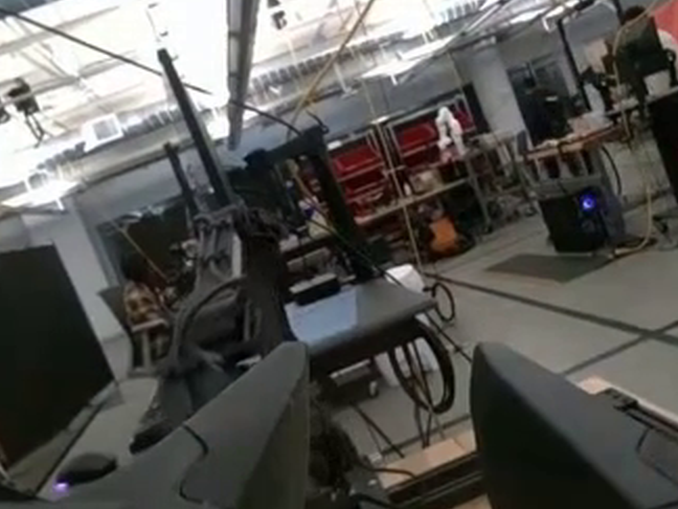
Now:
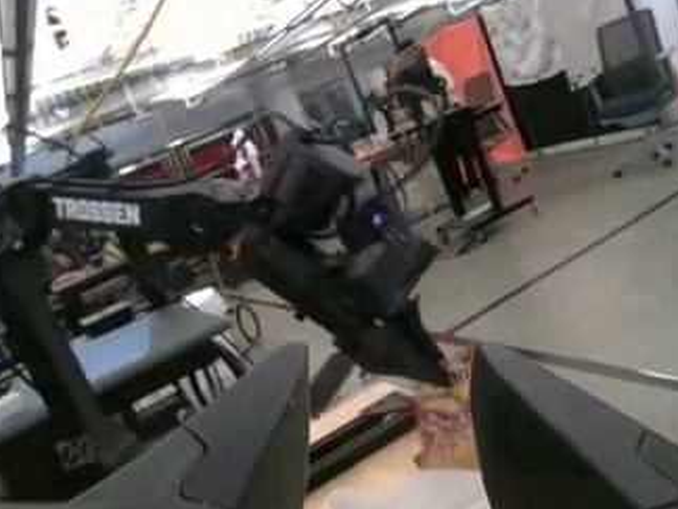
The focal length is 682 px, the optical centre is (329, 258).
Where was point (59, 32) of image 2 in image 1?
[278, 13]
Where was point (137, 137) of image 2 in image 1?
[342, 113]
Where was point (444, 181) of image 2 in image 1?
[666, 165]
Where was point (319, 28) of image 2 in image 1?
[534, 0]
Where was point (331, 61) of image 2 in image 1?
[545, 35]
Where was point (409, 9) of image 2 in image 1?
out of view
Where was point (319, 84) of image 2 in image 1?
[530, 60]
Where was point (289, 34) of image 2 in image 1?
[502, 8]
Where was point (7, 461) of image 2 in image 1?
hidden
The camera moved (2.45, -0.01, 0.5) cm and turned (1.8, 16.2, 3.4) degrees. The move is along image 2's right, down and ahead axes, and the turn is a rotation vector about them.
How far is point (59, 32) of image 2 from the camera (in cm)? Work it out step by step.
Same point in image 1: (278, 13)
Lens distortion: small
With the camera's turn undone = (278, 13) rotated by (-1.8, -16.2, -3.4) degrees = (61, 31)
Parallax in x = 61 - 59 = 2 px, too small to triangulate
Estimated depth ≈ 481.3 cm
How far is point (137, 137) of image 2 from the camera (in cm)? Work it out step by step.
Same point in image 1: (342, 113)
Lens distortion: small
With the camera's turn undone = (342, 113) rotated by (-1.8, -16.2, -3.4) degrees = (137, 136)
Parallax in y = 136 - 137 = -1 px, too small to triangulate
Estimated depth ≈ 516.2 cm
